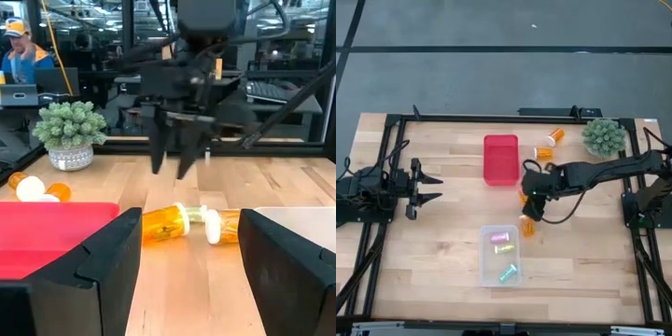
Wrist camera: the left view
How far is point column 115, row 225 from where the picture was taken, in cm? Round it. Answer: Approximately 9 cm.
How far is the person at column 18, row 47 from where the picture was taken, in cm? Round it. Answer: Approximately 213 cm.
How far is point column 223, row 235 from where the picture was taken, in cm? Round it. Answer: Approximately 39 cm.
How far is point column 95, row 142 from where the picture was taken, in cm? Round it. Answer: Approximately 65 cm.
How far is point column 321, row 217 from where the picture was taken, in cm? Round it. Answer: Approximately 37 cm.
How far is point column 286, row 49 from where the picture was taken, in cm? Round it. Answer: Approximately 344 cm.
